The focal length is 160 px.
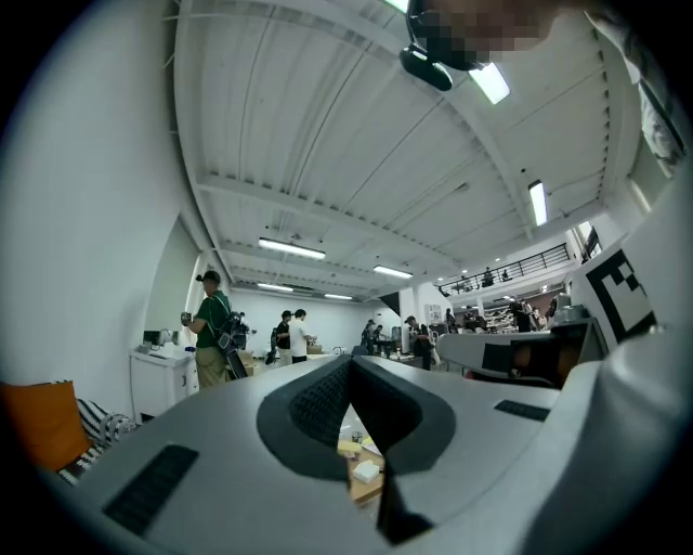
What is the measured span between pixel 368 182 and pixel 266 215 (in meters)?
1.631

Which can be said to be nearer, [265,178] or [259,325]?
[265,178]

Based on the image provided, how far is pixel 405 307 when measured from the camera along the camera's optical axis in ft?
18.291

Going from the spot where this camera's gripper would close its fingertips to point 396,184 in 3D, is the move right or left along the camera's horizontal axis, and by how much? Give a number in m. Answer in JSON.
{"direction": "right", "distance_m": 0.596}

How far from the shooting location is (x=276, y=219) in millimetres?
2458

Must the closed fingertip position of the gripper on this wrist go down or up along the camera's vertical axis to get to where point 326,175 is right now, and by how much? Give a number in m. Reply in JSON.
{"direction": "up", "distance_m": 1.214}

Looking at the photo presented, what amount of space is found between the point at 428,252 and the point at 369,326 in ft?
11.029

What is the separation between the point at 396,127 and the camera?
1.173m

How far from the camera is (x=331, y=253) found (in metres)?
3.626

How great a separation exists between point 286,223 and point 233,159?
1298mm

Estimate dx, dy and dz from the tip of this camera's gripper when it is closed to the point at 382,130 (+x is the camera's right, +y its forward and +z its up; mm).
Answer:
(313, 1108, 1403)

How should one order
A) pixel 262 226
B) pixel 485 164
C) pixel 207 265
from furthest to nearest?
1. pixel 207 265
2. pixel 262 226
3. pixel 485 164

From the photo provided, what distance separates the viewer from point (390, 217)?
246.1 centimetres

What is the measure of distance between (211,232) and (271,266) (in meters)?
2.054

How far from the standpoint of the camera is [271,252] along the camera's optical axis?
11.421ft

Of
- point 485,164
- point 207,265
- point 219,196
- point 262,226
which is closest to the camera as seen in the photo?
point 485,164

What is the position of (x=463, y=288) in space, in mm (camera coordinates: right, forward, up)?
(3805, 4727, -463)

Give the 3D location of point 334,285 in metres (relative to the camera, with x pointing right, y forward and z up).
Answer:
(-0.507, 5.717, -0.380)

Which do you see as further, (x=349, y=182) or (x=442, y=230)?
(x=442, y=230)

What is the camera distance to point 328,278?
5.211 metres

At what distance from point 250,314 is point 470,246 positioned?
6588mm

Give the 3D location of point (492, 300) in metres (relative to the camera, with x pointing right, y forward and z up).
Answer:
(4.525, 4.144, -0.819)

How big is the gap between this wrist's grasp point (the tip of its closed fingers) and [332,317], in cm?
578.7

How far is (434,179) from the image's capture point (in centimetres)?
171.1

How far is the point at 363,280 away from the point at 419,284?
181.7 centimetres

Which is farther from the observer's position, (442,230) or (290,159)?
(442,230)

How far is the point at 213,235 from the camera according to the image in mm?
2464
